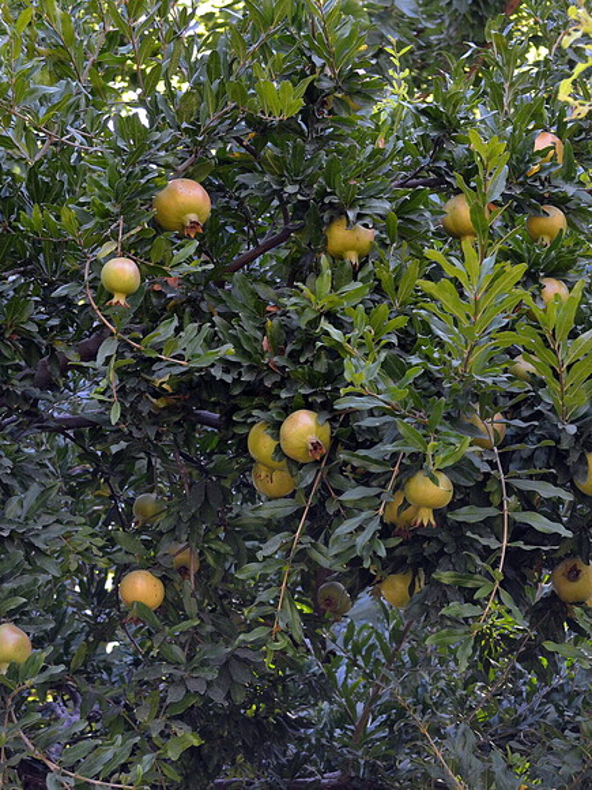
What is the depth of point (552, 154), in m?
2.355
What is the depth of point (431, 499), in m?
1.931
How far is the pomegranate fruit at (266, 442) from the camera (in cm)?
211.1
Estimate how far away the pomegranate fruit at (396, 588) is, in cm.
226.0
